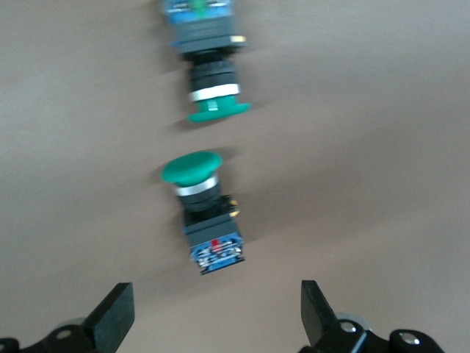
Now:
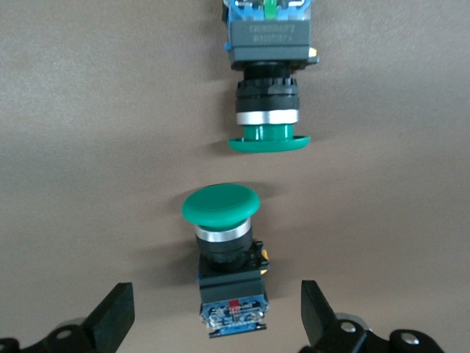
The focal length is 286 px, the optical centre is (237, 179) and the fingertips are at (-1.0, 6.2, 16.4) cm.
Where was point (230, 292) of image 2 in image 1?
[211, 234]
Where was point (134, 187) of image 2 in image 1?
[121, 168]
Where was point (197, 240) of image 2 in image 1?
[178, 198]
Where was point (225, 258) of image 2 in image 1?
[201, 206]
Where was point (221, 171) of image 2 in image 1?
[188, 143]
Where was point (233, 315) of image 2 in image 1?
[217, 252]
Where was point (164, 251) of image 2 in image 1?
[154, 216]
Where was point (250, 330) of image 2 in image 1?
[232, 263]
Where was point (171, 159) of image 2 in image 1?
[146, 140]
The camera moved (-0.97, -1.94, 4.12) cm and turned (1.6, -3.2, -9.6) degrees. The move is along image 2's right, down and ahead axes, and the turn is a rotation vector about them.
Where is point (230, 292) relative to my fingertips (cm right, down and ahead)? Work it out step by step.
In image 1: (211, 234)
Lens distortion: small
With the camera's turn undone = (211, 234) rotated by (-1.6, 3.2, 9.6) degrees = (217, 238)
Parallax in y = 238 - 292 = -54 px
Pixels from centre = 238 - 179 = 59 px
Depth = (focal length * move down - pixels from centre * move ahead) / parallax = (286 * (-1.94) - 59 * 4.12) / (-54) = (-554.84 - 243.08) / (-54) = -797.92 / (-54) = 14.8 cm
Right of the camera = (x - centre x) * depth / focal length = (230 - 237) * 14.8 / 286 = -0.4 cm
Down from the camera = (y - centre y) * depth / focal length = (292 - 179) * 14.8 / 286 = 5.8 cm
Offset = (right, down, depth) - fingertips = (-0.4, 5.8, 14.8) - (-1.0, 6.2, 16.4) = (0.6, -0.4, -1.6) cm
Between the fingers? yes
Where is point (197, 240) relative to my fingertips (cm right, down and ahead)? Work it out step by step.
In image 1: (178, 198)
Lens distortion: small
With the camera's turn undone = (178, 198) rotated by (-1.6, 3.2, 9.6) degrees = (191, 197)
Parallax in y = 197 - 240 = -43 px
Pixels from centre = 197 - 179 = 18 px
Depth = (focal length * move down - pixels from centre * move ahead) / parallax = (286 * (-1.94) - 18 * 4.12) / (-43) = (-554.84 - 74.16) / (-43) = -629 / (-43) = 14.6 cm
Right of the camera = (x - centre x) * depth / focal length = (197 - 237) * 14.6 / 286 = -2.0 cm
Down from the camera = (y - centre y) * depth / focal length = (240 - 179) * 14.6 / 286 = 3.1 cm
Offset = (right, down, depth) - fingertips = (-2.0, 3.1, 14.6) - (-1.0, 6.2, 16.4) = (-1.0, -3.1, -1.8) cm
Between the fingers? no
